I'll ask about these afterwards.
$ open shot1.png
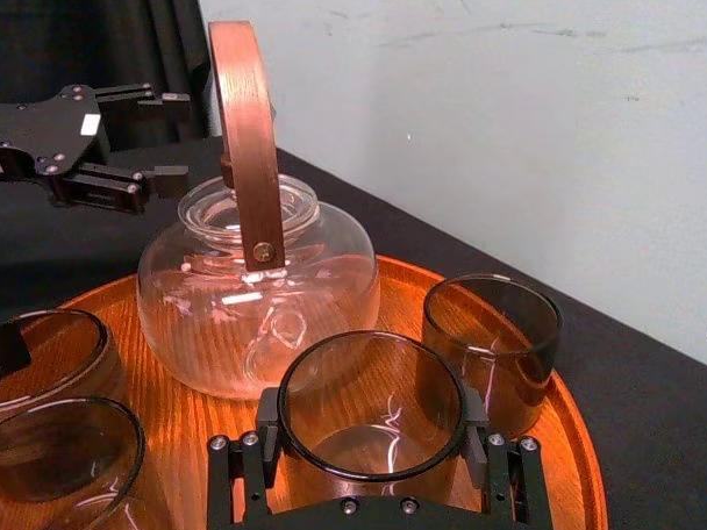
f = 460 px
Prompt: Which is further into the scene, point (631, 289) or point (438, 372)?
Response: point (631, 289)

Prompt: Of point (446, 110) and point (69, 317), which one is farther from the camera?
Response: Point (446, 110) is further away.

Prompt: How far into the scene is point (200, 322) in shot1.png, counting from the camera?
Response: It's about 23.3 centimeters away.

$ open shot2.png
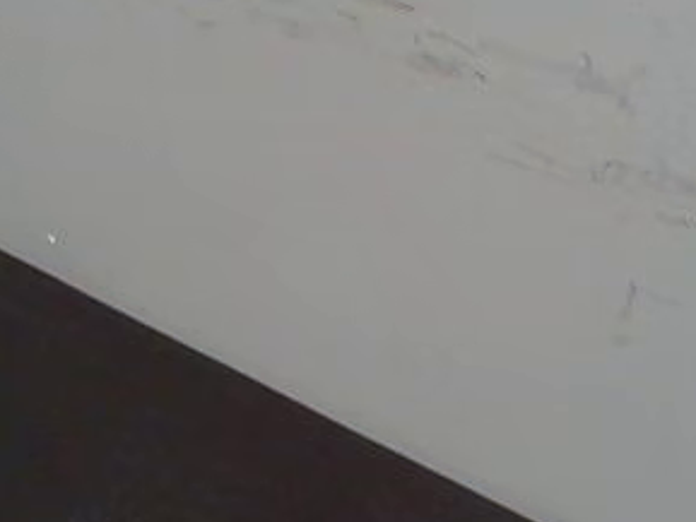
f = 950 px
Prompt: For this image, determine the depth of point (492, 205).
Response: 40.2 centimeters from the camera.

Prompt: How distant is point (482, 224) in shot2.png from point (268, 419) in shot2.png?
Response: Roughly 12.7 centimeters.

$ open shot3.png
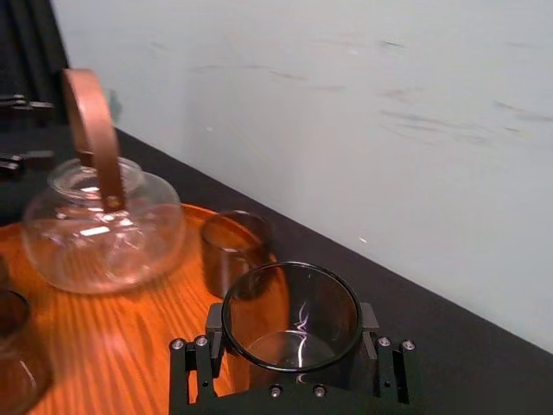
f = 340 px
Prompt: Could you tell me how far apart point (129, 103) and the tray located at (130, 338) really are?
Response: That's roughly 57.1 centimeters.

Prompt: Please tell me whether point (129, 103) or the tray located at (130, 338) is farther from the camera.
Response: I'd go with point (129, 103).

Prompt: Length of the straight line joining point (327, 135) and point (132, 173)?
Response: The distance is about 21.3 centimeters.

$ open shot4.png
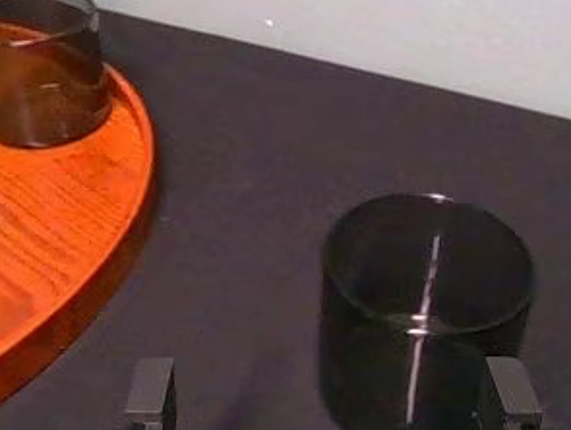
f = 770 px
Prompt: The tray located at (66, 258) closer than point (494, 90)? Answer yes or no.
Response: Yes.

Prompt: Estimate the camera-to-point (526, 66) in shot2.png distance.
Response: About 38.2 centimeters.

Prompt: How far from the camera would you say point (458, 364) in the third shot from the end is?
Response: I'd estimate 42.6 centimeters.

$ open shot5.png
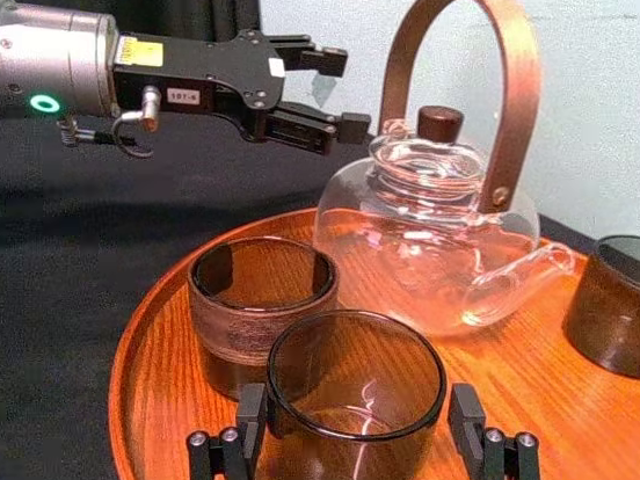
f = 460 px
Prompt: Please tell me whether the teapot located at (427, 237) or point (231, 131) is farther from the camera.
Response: Point (231, 131) sits farther back.

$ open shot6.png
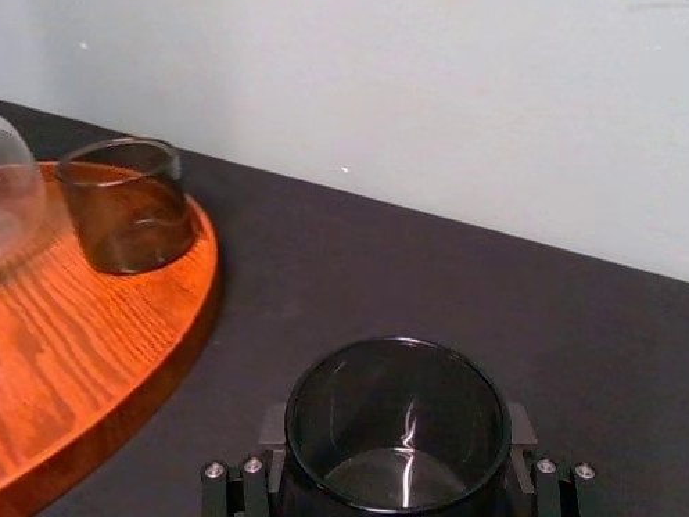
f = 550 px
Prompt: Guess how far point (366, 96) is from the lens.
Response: Around 37.9 centimeters.

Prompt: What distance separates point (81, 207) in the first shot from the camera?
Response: It's 51.7 centimeters away.

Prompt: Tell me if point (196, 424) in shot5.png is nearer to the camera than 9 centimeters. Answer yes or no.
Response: No.

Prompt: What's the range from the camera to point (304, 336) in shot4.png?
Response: The camera is 29.0 centimeters from point (304, 336) in shot4.png.

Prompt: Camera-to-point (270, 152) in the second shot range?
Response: Roughly 42.2 centimeters.

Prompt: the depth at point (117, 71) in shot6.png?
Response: That's 51.5 centimeters.

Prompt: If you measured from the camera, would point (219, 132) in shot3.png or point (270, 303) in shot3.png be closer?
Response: Point (270, 303) in shot3.png, it seems.

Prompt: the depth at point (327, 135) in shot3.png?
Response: Looks like 39.2 centimeters.

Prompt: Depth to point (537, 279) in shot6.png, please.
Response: 31.5 centimeters.

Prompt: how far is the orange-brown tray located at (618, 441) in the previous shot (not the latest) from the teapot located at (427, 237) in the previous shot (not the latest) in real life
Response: Just about 13.7 centimeters.

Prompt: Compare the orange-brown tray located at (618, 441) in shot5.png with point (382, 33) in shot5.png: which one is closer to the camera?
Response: The nearer one is the orange-brown tray located at (618, 441) in shot5.png.

